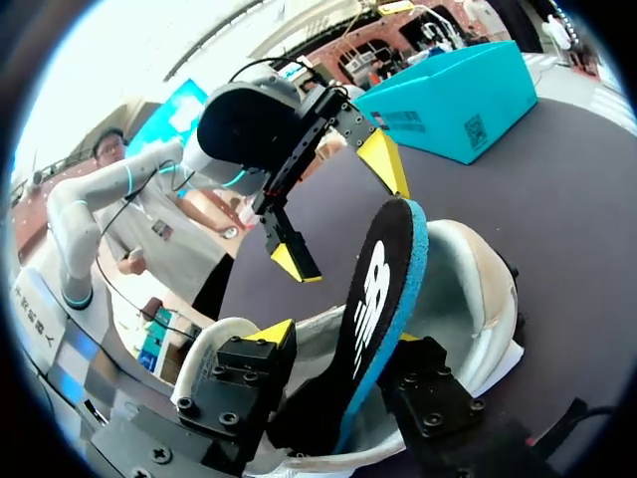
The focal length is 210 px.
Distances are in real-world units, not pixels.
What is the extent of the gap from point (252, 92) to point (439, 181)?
269 millimetres

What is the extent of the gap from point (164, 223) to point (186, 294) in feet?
1.112

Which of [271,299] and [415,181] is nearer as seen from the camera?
[415,181]

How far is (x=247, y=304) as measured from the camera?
1.399 ft

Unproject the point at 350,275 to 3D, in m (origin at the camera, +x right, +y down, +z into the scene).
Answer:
(0.025, 0.040, 0.277)

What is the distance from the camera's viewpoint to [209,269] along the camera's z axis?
2.762ft

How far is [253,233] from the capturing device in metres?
0.784

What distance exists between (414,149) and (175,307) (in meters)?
2.296

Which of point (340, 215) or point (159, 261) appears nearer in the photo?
point (340, 215)

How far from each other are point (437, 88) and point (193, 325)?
2.347m

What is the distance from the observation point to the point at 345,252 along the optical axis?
31.6cm

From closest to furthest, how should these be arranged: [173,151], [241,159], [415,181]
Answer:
[241,159], [415,181], [173,151]

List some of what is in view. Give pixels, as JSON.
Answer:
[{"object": "insole", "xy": [383, 289]}]

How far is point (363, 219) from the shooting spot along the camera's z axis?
0.341 m

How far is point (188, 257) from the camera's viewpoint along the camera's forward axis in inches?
30.66

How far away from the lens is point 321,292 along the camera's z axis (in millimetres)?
293

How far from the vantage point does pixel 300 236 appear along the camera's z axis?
0.176 m

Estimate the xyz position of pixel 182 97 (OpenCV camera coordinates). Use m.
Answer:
(-1.018, -1.007, 0.874)
